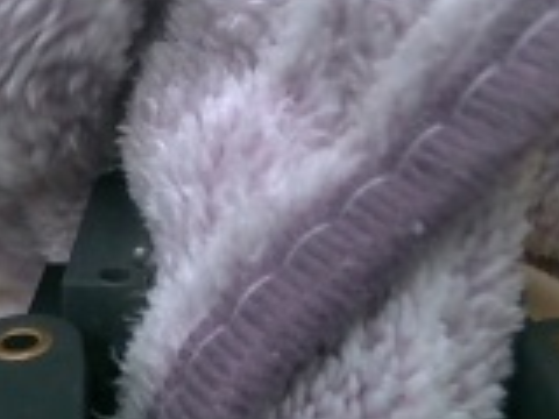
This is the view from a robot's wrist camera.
How far does the camera sit from the purple towel at column 368, row 183, in m?
0.068

Depth estimate for the fluffy lilac towel at column 333, row 130, please. (in m)
0.070

I'd like the distance from the camera to the point at column 309, row 340. (in m)
0.068

In this picture, how far from the camera is the point at column 64, row 50, in m?
0.083

